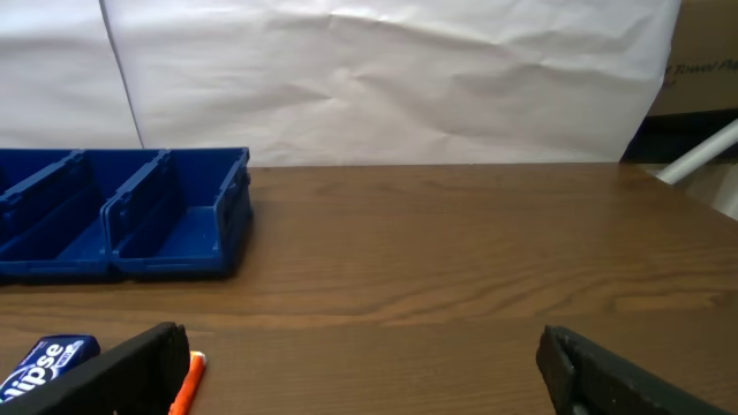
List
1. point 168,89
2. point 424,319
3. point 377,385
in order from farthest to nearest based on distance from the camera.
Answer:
point 168,89 > point 424,319 > point 377,385

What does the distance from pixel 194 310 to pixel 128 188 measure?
0.423 ft

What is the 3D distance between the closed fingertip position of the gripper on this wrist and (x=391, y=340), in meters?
0.224

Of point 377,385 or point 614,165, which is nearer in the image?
point 377,385

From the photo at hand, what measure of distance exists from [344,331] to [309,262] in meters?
0.102

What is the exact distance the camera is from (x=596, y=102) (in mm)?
578

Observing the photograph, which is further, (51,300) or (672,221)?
(672,221)

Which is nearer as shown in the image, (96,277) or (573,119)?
(96,277)

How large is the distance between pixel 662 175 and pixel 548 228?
0.343m

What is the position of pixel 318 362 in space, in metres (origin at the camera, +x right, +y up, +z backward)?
(-0.037, -0.116, -0.289)

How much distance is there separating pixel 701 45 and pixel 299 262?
67.6 cm

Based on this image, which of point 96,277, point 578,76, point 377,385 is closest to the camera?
point 377,385

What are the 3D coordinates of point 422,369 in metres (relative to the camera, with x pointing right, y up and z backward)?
(0.042, -0.120, -0.286)

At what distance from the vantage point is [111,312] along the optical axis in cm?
33.1

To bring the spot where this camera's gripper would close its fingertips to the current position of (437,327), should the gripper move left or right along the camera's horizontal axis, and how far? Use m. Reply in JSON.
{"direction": "right", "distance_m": 0.060}

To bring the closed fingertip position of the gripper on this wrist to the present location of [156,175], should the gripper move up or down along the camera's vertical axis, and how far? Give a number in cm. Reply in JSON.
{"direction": "up", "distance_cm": 6.8}

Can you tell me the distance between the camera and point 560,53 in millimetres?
534

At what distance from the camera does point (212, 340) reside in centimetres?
30.7

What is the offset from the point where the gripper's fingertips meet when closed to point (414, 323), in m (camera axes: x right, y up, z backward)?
(0.041, -0.066, -0.227)

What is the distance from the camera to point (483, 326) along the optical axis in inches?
12.73

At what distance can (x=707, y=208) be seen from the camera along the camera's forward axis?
51.9 centimetres

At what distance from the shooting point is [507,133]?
591mm

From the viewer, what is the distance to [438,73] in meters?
0.530

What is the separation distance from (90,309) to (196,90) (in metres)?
0.309

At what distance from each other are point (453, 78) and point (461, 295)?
32.5 centimetres

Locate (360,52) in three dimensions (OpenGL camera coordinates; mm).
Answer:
(-9, 213, -505)

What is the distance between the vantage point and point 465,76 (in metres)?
0.537
